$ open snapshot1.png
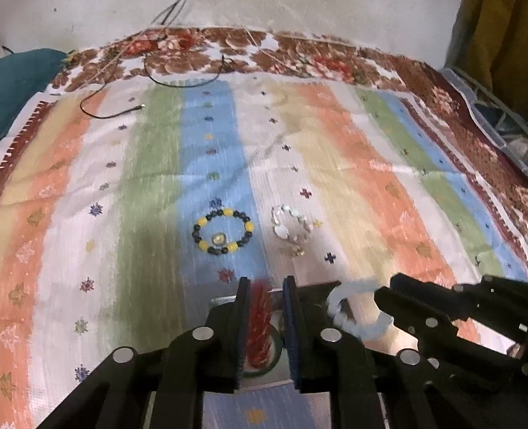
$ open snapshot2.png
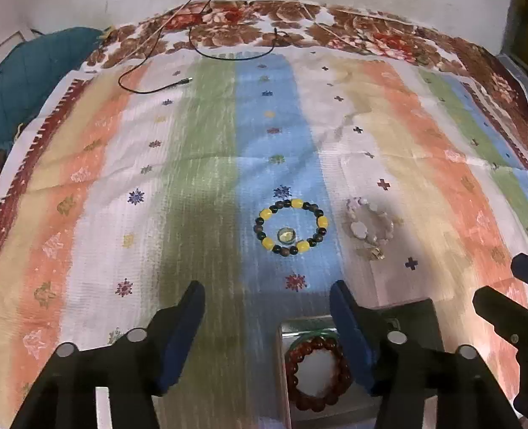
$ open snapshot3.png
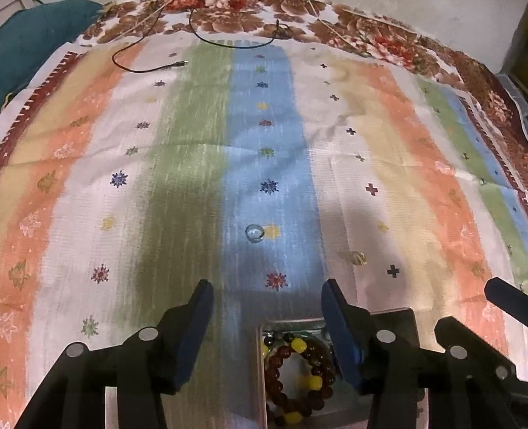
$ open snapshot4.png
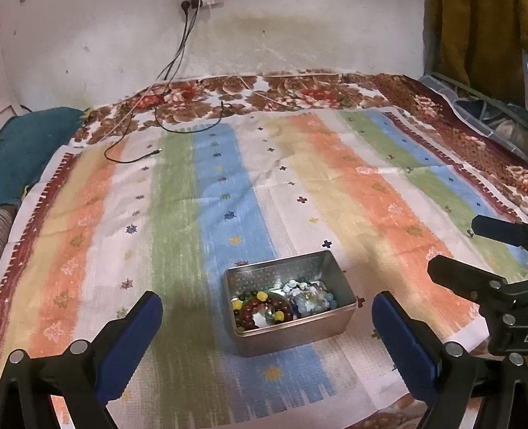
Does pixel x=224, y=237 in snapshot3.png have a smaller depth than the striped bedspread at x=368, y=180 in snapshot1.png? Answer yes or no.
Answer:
yes
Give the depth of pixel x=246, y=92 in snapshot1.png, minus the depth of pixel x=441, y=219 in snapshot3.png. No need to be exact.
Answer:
0.27 metres
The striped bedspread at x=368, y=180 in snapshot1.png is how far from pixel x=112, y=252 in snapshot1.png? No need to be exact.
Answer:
about 0.44 metres
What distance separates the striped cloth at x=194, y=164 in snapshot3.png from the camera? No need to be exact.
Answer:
about 0.31 metres
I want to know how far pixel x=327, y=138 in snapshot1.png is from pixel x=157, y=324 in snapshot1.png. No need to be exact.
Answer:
about 0.46 metres
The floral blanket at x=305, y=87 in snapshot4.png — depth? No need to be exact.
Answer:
about 0.95 metres
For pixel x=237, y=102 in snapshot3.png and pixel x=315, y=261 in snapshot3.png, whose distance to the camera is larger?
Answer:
pixel x=237, y=102 in snapshot3.png
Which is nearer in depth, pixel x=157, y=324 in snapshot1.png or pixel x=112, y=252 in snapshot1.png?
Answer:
pixel x=157, y=324 in snapshot1.png
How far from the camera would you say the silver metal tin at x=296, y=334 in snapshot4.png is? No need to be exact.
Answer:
about 0.26 metres
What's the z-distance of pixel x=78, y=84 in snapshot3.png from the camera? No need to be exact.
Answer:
about 0.39 metres
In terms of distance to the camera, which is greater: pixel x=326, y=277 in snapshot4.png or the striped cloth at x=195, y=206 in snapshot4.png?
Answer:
the striped cloth at x=195, y=206 in snapshot4.png
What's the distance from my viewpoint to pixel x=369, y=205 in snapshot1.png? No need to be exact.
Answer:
about 0.42 metres
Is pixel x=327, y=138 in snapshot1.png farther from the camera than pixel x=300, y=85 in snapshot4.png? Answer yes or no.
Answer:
no
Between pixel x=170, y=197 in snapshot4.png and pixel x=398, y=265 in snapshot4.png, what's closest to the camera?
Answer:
pixel x=398, y=265 in snapshot4.png
